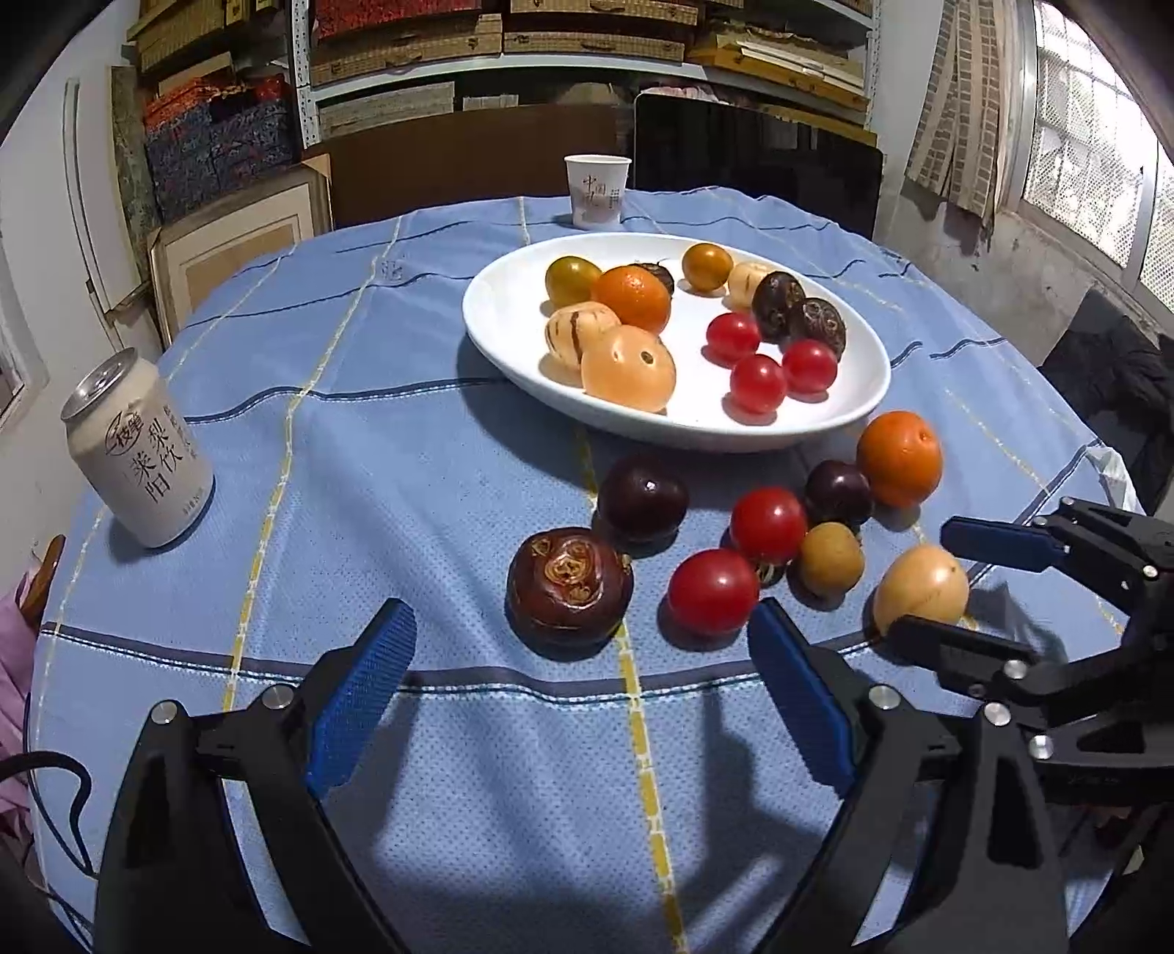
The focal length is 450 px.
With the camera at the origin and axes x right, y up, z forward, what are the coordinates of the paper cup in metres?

(0.017, 0.319, 0.398)

